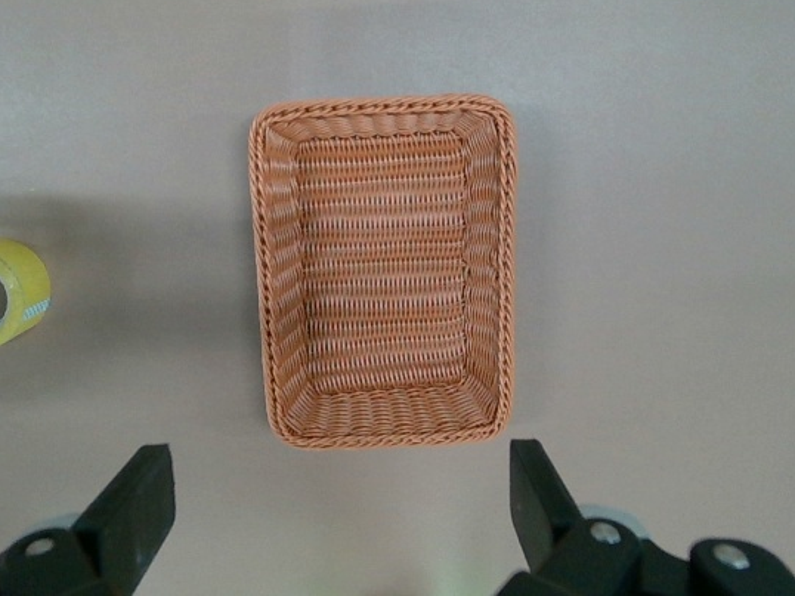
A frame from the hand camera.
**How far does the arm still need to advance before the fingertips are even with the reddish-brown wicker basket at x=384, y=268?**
44.1 cm

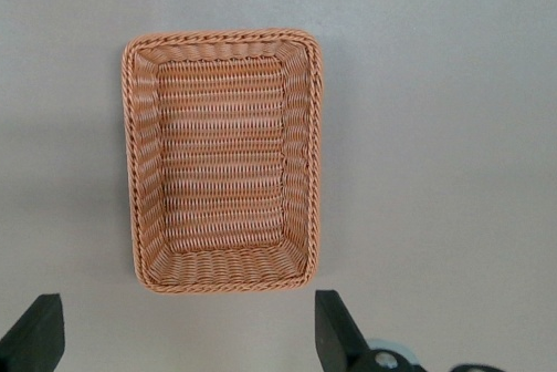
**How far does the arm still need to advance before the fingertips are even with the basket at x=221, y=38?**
37.4 cm

